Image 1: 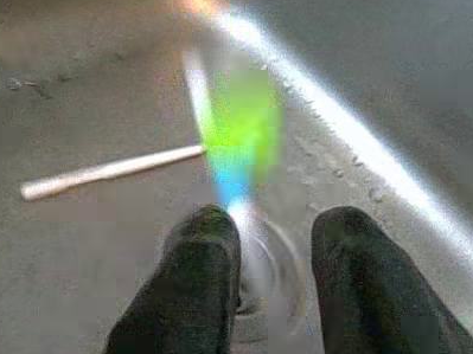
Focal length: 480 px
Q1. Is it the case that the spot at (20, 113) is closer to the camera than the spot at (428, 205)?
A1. Yes

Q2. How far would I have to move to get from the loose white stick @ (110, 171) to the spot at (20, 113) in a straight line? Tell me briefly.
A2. Roughly 5.9 centimetres.

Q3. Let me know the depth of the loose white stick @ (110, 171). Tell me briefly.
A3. Somewhere near 26.7 centimetres.

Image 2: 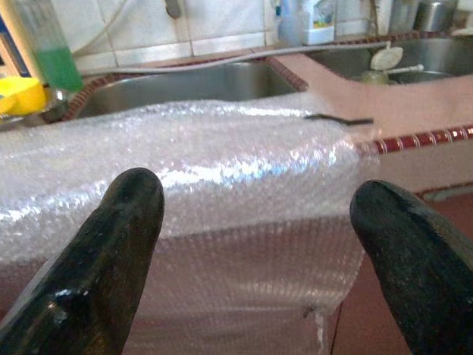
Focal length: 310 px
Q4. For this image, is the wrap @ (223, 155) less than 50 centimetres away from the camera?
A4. Yes

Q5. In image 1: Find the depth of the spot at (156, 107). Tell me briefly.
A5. Looks like 30.4 centimetres.

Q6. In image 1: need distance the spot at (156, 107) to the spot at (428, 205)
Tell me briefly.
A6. Roughly 19.3 centimetres in a straight line.

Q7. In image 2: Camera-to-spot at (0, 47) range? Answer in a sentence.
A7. It's 55.2 centimetres away.

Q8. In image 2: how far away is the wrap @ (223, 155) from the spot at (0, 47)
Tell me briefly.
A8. Around 52.1 centimetres.

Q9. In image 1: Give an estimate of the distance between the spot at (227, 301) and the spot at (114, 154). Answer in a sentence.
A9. It comes to 21.8 centimetres.

